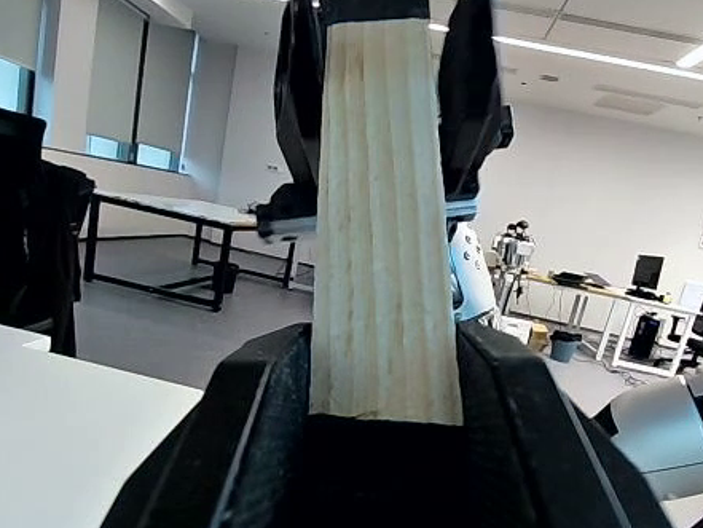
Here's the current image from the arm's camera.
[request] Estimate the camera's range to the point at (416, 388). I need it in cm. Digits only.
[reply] 8.5
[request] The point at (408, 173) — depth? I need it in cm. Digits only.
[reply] 10.9
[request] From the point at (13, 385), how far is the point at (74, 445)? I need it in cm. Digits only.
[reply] 17.5
